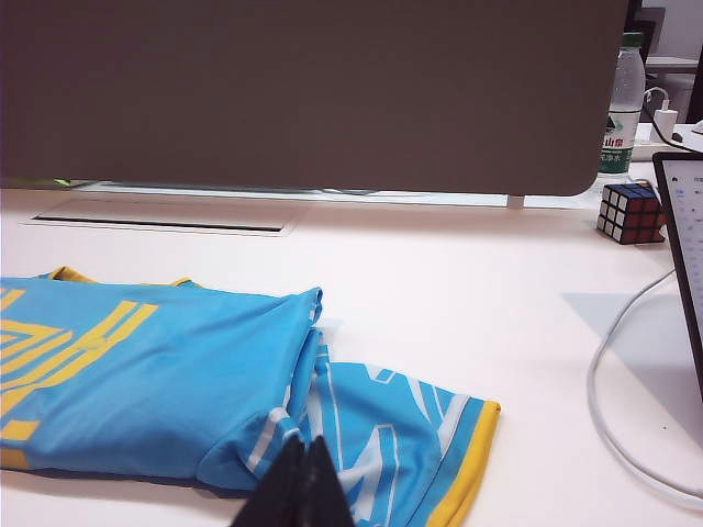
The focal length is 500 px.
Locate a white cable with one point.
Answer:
(593, 395)

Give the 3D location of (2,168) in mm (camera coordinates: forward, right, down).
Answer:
(832, -590, -155)

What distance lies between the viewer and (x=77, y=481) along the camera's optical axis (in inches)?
11.64

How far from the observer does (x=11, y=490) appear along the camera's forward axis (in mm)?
291

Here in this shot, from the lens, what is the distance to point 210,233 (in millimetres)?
653

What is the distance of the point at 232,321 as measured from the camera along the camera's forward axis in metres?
0.408

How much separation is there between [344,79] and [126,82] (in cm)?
31.8

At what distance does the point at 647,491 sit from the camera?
0.282m

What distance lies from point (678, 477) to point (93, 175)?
843mm

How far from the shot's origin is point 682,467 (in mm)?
296

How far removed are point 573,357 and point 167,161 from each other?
2.095ft

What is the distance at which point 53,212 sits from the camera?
2.416 feet

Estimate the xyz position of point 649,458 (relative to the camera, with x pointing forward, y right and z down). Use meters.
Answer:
(0.303, 0.176, 0.119)

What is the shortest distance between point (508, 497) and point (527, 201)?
20.93 inches

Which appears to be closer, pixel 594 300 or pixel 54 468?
pixel 54 468

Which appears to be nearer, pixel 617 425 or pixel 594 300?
pixel 617 425

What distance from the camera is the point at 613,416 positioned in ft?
1.102

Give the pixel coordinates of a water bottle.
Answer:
(622, 104)
